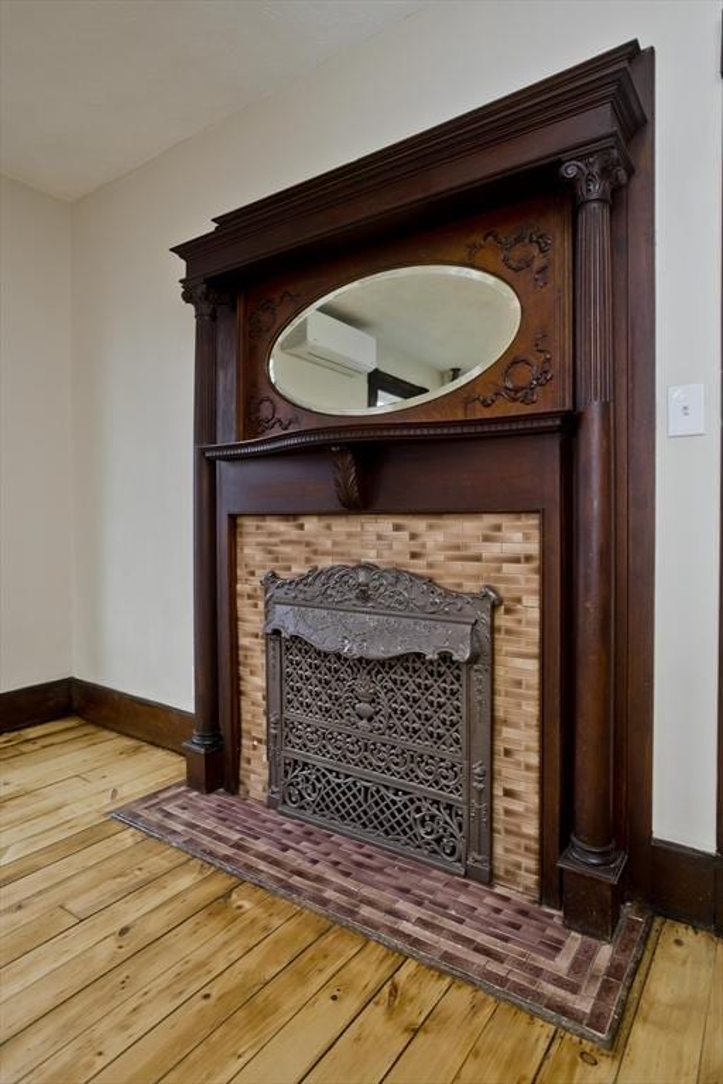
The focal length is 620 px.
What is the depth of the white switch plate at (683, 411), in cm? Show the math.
Endpoints: (686, 384), (686, 437)
Real size ≈ 13.8 cm
Size in pixels = 437 - 384 = 53 px
Distance from the camera = focal length * real size / size in pixels = 620 * 13.8 / 53 = 161.4 cm
